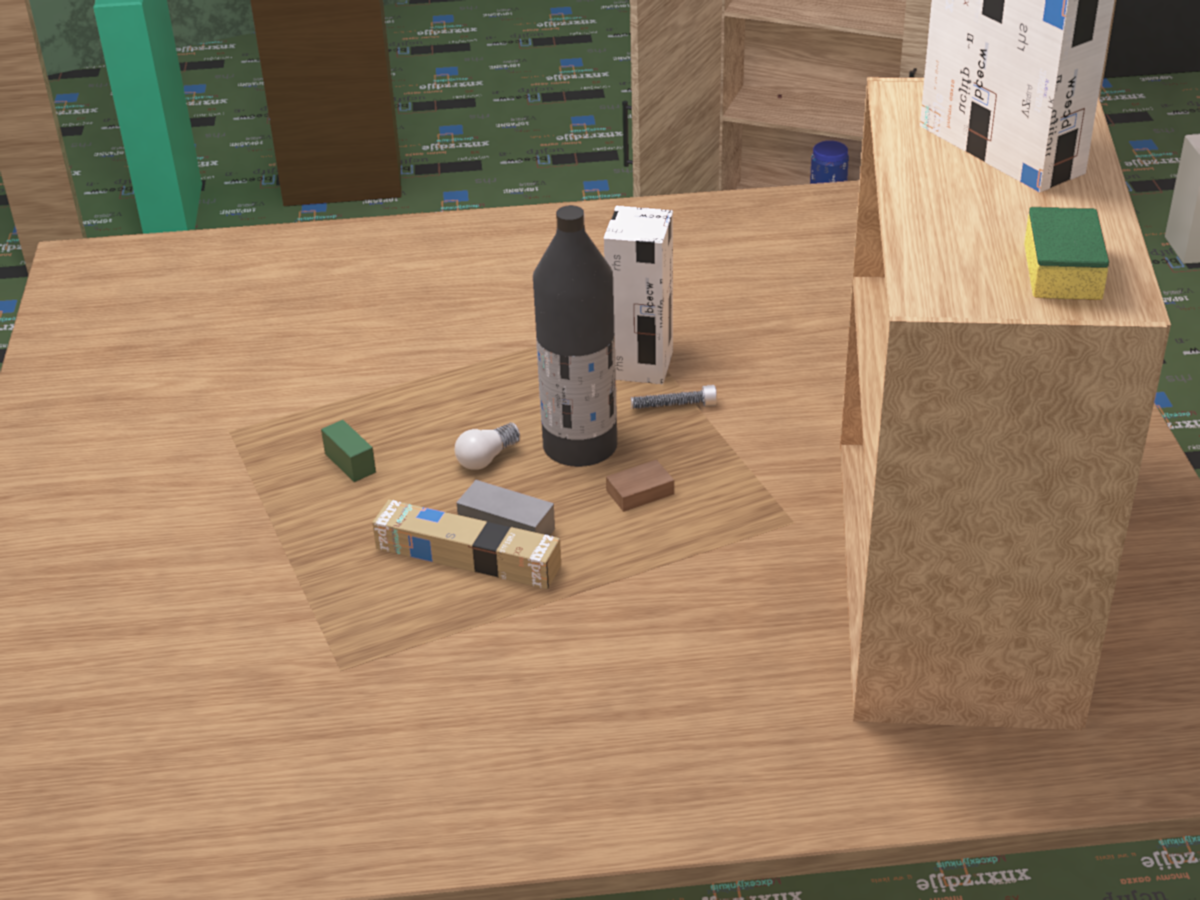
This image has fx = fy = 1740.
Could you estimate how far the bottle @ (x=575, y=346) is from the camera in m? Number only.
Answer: 1.89
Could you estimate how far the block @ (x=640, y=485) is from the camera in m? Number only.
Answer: 1.93
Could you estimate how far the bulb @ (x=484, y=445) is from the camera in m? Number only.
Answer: 1.97
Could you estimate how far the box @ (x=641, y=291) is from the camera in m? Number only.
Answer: 2.04
